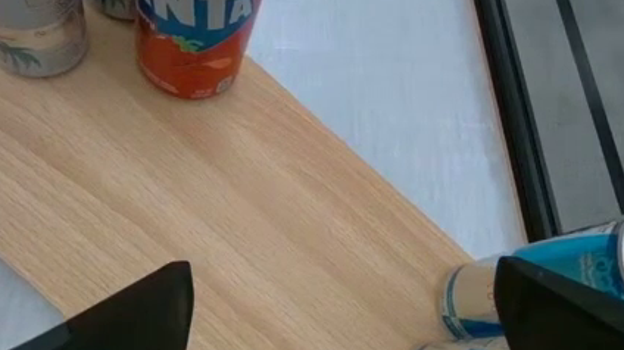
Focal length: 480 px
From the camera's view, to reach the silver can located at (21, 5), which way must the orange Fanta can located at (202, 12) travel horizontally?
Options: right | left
left
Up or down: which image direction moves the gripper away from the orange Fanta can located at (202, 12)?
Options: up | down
down
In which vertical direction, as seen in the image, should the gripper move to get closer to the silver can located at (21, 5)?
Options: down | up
up
